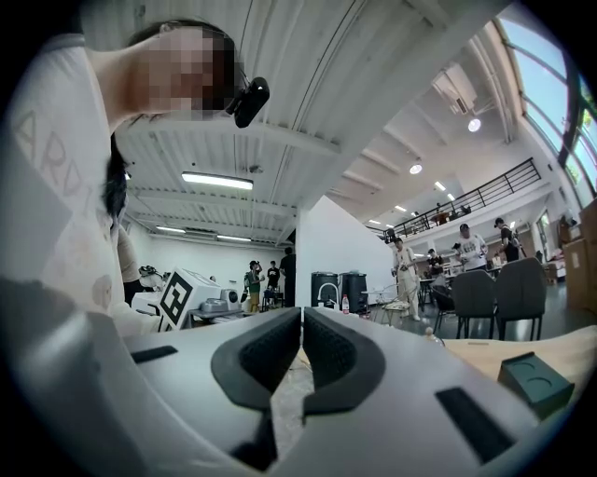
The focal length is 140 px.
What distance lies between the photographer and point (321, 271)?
130.51 inches

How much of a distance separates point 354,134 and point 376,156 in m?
4.907

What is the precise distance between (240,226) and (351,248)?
347.4 centimetres

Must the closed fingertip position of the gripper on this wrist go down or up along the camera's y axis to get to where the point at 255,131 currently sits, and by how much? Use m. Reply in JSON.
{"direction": "up", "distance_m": 1.322}

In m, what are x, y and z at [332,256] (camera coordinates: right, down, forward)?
(0.820, 0.488, 3.566)

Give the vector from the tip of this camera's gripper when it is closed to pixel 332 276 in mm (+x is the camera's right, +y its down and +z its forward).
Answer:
(702, 791, 2879)

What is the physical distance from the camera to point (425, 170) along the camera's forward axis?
448.7cm

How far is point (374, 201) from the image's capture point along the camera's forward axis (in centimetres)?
719.9

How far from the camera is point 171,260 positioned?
4.064 m

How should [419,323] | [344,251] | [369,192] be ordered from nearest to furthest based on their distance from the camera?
[419,323]
[344,251]
[369,192]

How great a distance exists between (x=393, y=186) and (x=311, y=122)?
6.736m

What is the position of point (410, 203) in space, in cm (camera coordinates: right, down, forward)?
(562.5, -175.9, 602.3)

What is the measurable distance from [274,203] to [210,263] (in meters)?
3.431

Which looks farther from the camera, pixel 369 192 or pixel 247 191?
pixel 369 192

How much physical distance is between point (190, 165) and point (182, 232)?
3.360 metres

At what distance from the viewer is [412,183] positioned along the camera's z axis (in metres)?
5.219

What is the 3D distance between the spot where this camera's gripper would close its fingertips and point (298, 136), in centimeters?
190.2

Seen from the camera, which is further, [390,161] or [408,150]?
[390,161]

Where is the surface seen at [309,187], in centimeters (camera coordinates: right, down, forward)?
(15.6, -93.5, 252.8)

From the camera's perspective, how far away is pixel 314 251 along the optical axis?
3397 mm

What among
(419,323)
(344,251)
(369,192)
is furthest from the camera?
(369,192)

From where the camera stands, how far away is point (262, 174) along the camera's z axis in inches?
90.71

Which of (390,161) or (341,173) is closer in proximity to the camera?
(341,173)

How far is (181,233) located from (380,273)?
7.020 meters

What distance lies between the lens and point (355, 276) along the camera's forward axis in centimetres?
318.9

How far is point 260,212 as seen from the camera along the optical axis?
3575 millimetres

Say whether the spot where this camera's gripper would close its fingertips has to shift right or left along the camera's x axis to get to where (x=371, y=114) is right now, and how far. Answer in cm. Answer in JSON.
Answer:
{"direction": "right", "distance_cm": 75.1}
